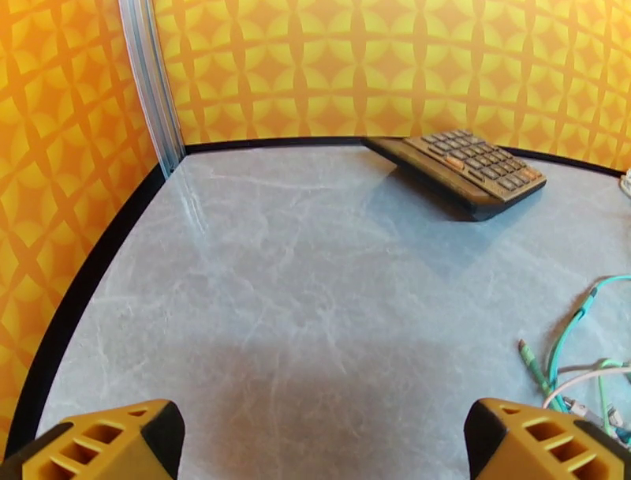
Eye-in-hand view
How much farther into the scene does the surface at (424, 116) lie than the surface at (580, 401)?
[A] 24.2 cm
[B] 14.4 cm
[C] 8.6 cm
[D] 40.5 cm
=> [A] 24.2 cm
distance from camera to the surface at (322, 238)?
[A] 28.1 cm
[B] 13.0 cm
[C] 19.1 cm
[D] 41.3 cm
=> [A] 28.1 cm
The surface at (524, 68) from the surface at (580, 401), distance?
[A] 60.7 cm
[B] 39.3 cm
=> [B] 39.3 cm
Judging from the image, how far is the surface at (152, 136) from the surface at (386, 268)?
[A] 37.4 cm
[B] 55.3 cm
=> [A] 37.4 cm
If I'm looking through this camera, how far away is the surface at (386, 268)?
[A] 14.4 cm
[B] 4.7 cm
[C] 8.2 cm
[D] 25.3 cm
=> [D] 25.3 cm
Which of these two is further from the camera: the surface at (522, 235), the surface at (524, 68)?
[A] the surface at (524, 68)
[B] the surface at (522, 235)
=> [A] the surface at (524, 68)
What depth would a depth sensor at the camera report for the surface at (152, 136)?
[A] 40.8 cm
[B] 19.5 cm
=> [A] 40.8 cm
